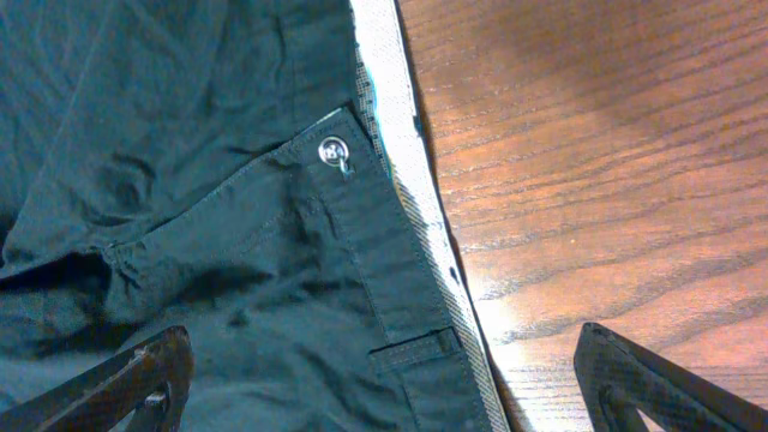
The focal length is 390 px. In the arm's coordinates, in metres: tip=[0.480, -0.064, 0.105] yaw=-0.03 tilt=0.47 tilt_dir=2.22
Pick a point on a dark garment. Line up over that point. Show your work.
Dark garment: at (185, 221)
Spot straight below the gripper: (448, 268)
Gap right in the picture: about -0.160 m
Gap up in the picture: about 0.021 m
Picture right, in the arm's axes = (cos(yaw), sin(yaw)) = (cos(-0.03), sin(-0.03)) = (1.000, -0.030)
Picture up, in the arm's axes = (-sin(yaw), cos(yaw)) = (0.030, 1.000)
Move = gap right * picture right + gap up * picture up = -0.160 * (1.000, -0.030) + 0.021 * (0.030, 1.000) = (-0.159, 0.026) m
Target = tip + move = (0.480, -0.064) + (-0.159, 0.026) = (0.321, -0.038) m
Length of the move = sqrt((-0.159)^2 + 0.026^2) = 0.161 m
Lined up already (within 0.02 m)? 0.161 >= 0.02, so no
